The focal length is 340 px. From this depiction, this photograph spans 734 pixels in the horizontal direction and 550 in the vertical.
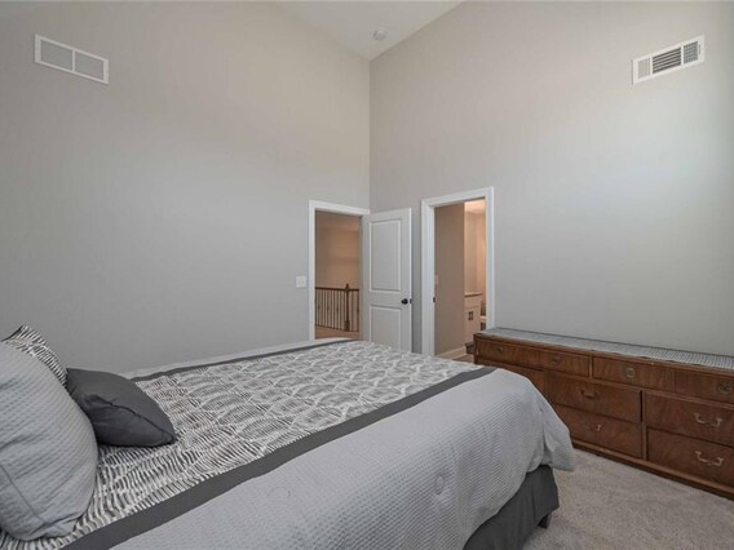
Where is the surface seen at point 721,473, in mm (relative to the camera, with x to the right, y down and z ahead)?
(2008, 1122, 1869)

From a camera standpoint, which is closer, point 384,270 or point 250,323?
point 250,323

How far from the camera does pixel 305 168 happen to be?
3876mm

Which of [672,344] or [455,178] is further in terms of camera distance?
[455,178]

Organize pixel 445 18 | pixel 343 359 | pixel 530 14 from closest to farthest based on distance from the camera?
pixel 343 359, pixel 530 14, pixel 445 18

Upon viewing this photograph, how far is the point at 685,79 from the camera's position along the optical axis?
2.29m

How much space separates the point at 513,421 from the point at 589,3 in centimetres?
334

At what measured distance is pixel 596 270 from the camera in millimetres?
2709

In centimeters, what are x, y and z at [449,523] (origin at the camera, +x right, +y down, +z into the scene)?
(26, 79, 108)

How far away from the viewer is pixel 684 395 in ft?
6.51

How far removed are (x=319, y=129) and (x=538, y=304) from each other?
302 centimetres

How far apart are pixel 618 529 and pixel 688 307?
156cm

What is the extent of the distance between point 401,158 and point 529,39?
1.69 meters

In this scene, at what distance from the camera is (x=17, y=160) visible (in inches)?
93.3

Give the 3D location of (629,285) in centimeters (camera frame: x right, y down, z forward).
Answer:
(200, 8, 254)

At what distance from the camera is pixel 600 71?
2683 millimetres

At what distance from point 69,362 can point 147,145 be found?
1.76m

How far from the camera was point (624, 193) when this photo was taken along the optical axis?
2570 millimetres

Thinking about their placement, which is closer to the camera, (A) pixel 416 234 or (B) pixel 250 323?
(B) pixel 250 323

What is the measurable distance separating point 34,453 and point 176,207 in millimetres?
2596

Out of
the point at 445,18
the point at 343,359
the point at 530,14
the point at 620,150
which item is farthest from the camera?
the point at 445,18

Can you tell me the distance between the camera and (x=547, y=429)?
1.61 metres

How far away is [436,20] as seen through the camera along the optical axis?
12.5ft
